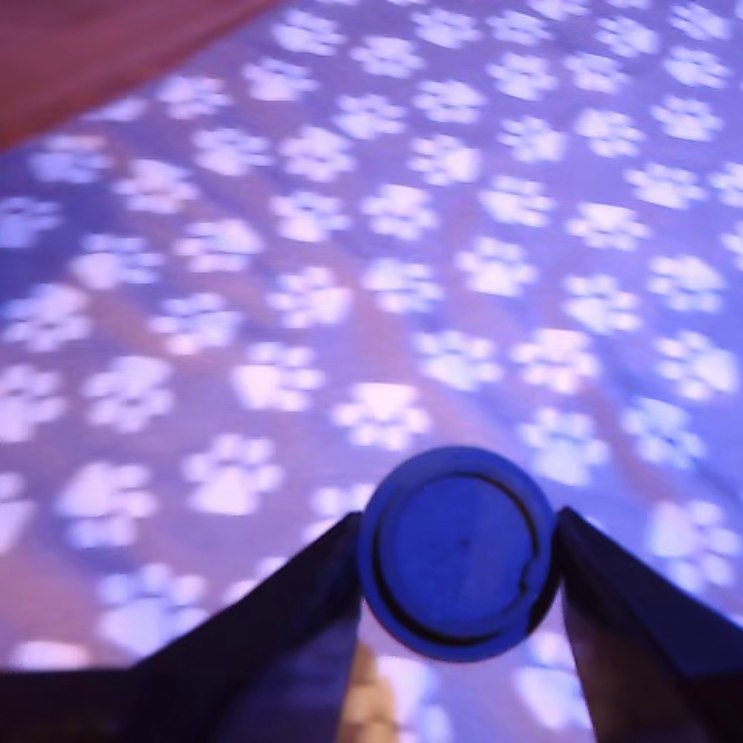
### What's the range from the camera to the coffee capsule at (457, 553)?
The coffee capsule at (457, 553) sits about 11.7 cm away.

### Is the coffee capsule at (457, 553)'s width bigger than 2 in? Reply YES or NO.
NO

